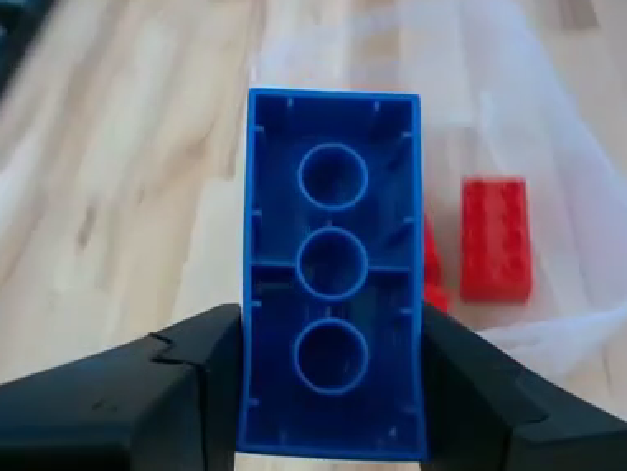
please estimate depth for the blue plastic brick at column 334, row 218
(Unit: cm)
10.3
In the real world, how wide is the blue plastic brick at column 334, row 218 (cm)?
3.2
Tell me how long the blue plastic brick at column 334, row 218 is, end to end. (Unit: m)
0.066
